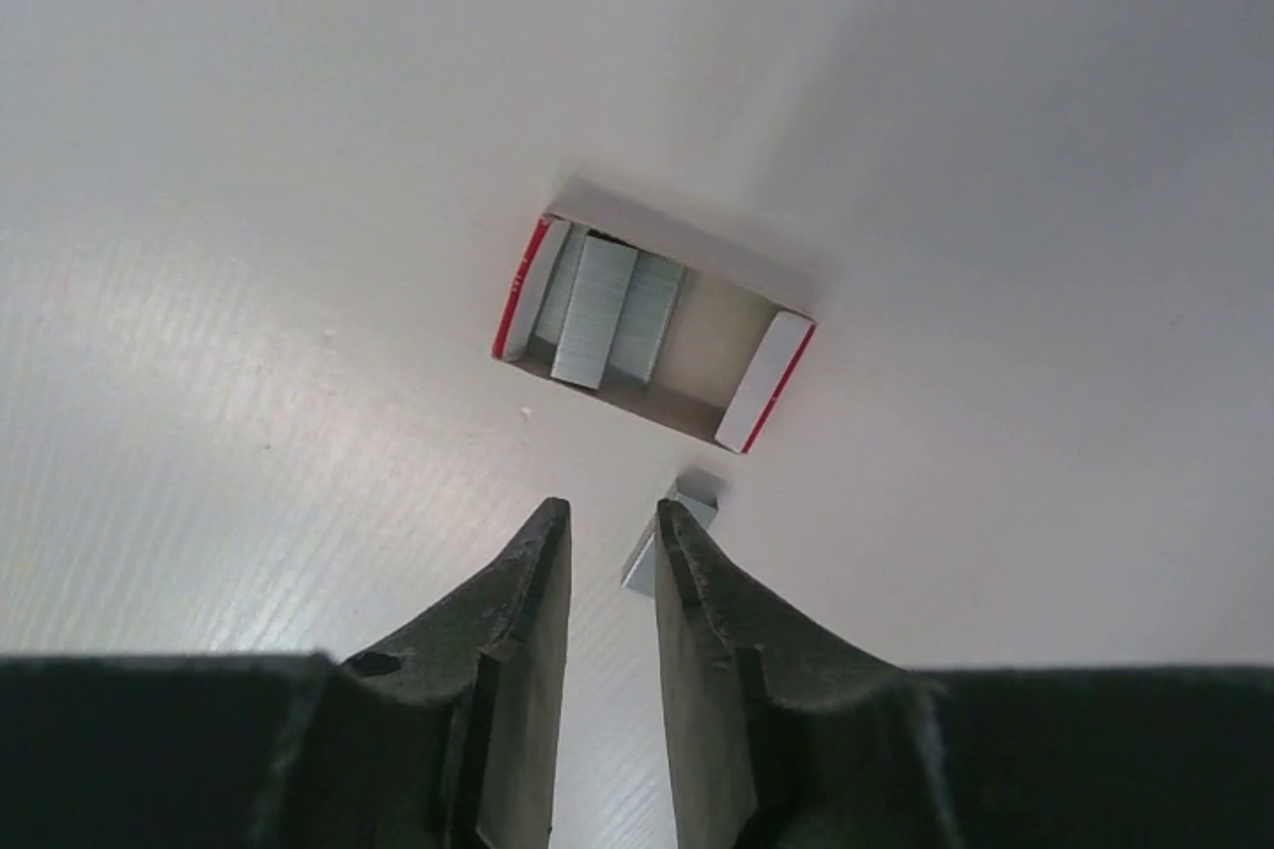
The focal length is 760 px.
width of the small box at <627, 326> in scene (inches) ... 1.6
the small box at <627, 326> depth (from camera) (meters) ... 0.179
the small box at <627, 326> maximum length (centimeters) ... 6.8
